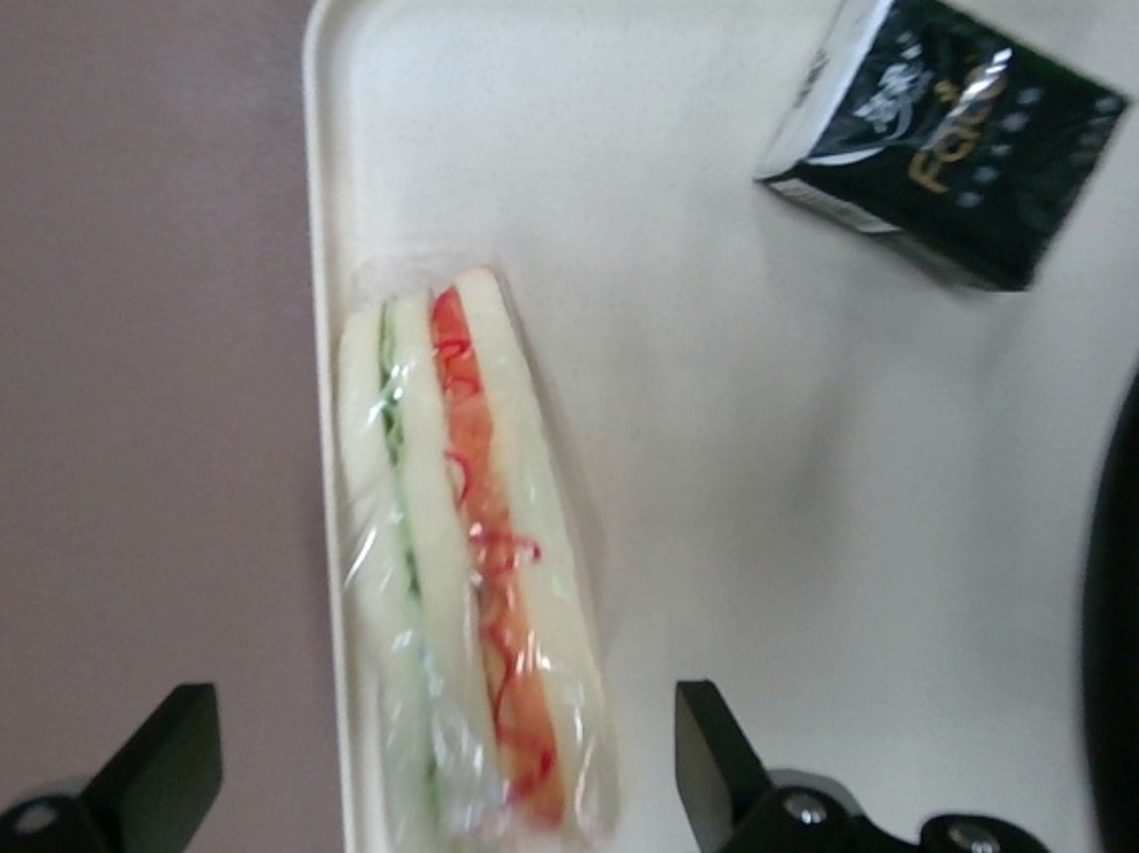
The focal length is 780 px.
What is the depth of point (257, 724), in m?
0.256
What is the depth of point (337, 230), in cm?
21.9
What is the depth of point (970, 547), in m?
0.242
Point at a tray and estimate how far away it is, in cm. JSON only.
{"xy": [831, 456], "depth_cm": 23.5}
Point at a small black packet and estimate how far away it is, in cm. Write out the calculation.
Location: (952, 144)
Opposite edges: (811, 69), (1072, 205)
Size in the image = sqrt((1072 - 811)**2 + (205 - 69)**2) = 294 px
Actual size ~ 7.3 cm
Depth = focal length * actual size / size in the image = 780 * 7.3 / 294 = 19.4 cm
